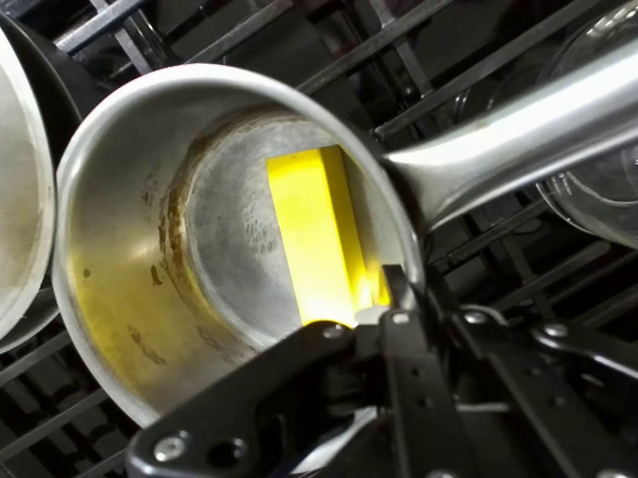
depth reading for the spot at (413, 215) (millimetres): 178
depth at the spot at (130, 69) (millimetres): 318
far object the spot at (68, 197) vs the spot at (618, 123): spot at (68, 197)
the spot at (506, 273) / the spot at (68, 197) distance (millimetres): 287
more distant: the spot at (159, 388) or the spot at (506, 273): spot at (506, 273)
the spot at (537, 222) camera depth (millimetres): 342
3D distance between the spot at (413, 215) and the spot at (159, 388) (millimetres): 134
